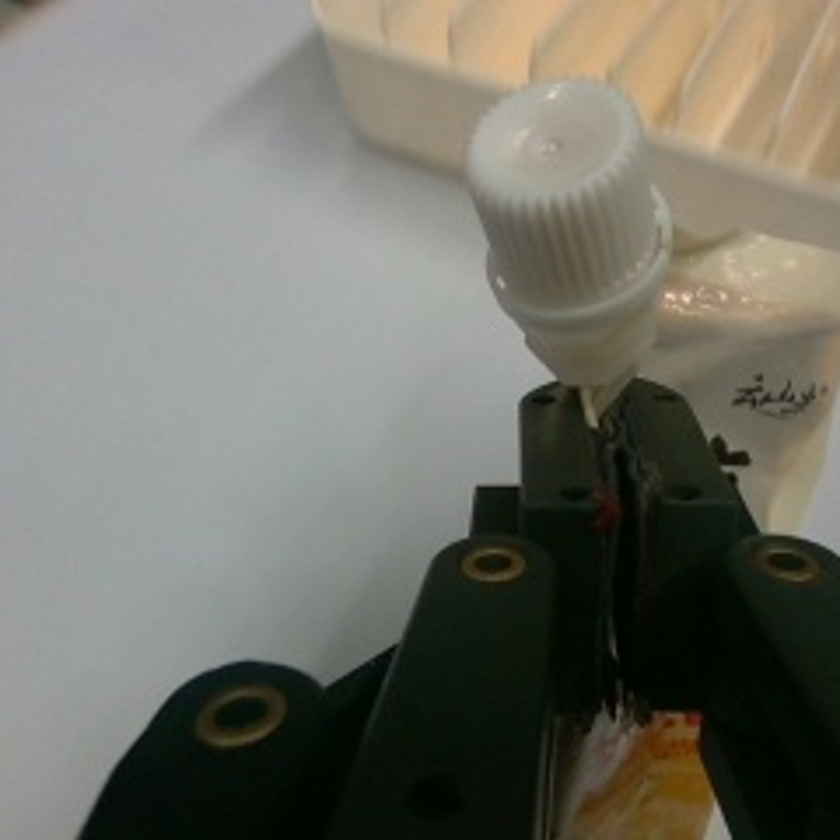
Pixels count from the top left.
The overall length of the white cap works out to 4.1 cm.
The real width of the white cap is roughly 2.1 cm.
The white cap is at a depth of 7.7 cm.
